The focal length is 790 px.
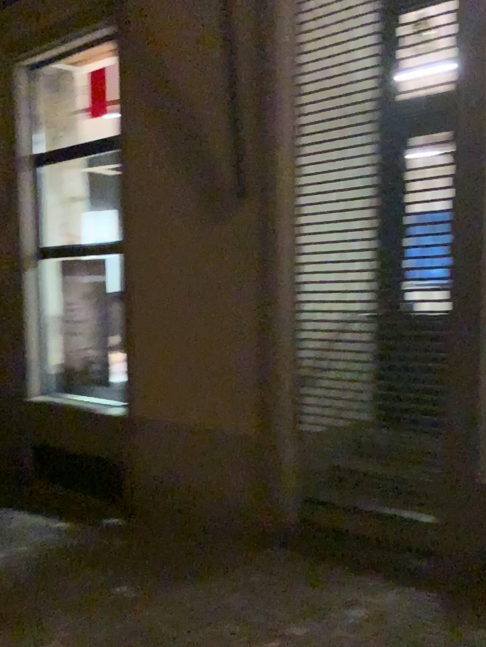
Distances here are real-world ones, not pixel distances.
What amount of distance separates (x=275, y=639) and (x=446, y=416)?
5.00 feet

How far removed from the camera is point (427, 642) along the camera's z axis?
3.61m

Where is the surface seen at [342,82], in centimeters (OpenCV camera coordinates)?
(58, -140, 473)

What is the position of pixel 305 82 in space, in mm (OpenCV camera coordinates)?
(379, -1466, 4932)

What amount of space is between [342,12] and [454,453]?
261 centimetres

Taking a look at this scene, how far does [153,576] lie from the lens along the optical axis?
469 cm

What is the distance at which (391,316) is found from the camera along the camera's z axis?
4.63m

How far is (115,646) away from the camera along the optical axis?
3.77m

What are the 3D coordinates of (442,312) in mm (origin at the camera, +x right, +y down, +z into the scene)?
(1120, -59, 4483)

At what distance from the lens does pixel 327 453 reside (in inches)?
195

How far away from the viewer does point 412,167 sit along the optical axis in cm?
459

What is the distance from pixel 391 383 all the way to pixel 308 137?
62.1 inches

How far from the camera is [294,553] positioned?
4904 mm

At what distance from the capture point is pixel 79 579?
4.70 m

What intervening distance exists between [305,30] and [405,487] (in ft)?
9.24

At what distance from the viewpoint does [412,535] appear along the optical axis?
4.59 m
